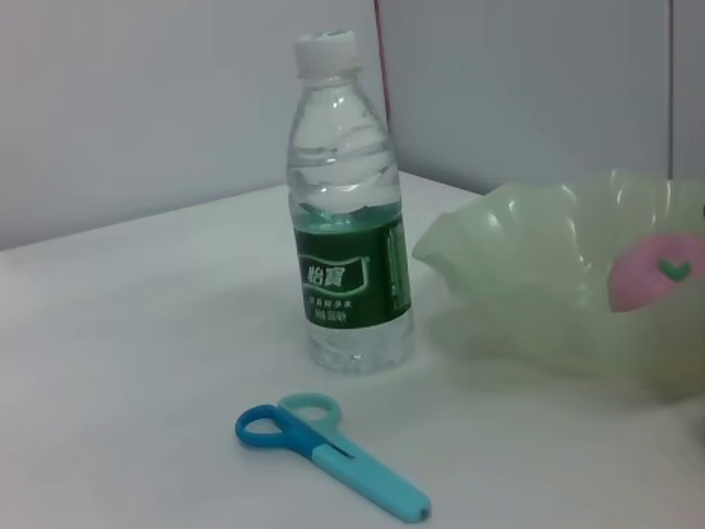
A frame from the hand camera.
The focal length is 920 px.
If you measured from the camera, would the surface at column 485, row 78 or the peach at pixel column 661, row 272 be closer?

It looks like the peach at pixel column 661, row 272 is nearer.

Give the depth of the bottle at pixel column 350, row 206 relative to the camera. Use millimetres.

That's 464 millimetres.

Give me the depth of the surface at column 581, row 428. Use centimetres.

About 42.2 centimetres from the camera.

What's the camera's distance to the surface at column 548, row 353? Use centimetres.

It's about 47.5 centimetres away.

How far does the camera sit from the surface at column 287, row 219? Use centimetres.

Its depth is about 80.6 centimetres.

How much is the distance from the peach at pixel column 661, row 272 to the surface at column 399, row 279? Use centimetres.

About 13.6 centimetres, straight-line.

